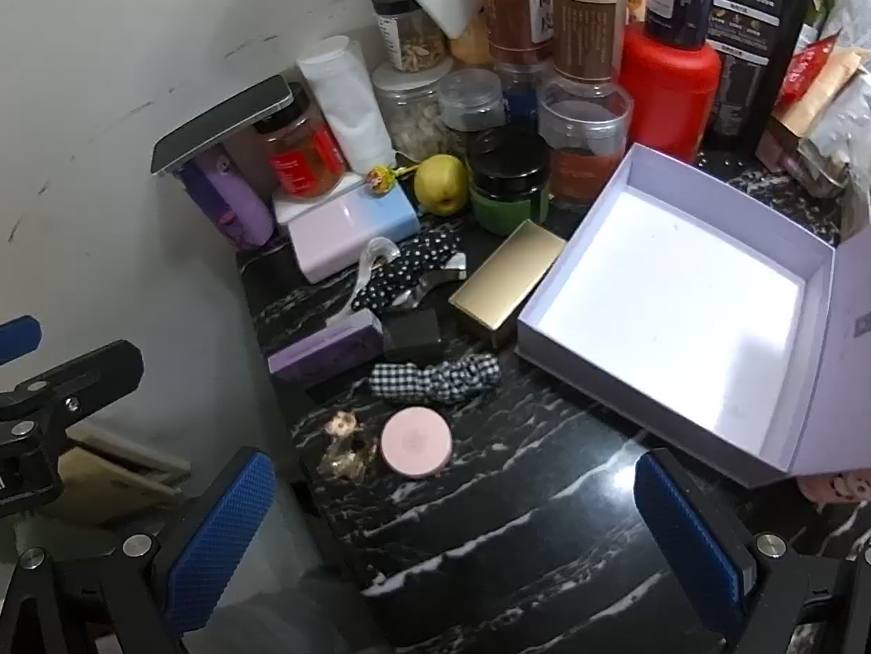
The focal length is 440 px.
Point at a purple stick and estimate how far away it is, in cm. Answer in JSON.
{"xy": [325, 350], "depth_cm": 31.4}
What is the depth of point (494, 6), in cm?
28.1
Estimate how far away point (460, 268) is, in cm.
35.5
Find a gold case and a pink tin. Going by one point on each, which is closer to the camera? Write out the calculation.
Gold case: pixel (509, 279), depth ≈ 33.3 cm
Pink tin: pixel (415, 443), depth ≈ 30.0 cm
Comparison: 30.0 < 33.3
Answer: pink tin
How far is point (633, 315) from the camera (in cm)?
34.0
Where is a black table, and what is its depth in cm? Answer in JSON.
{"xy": [534, 547], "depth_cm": 27.4}
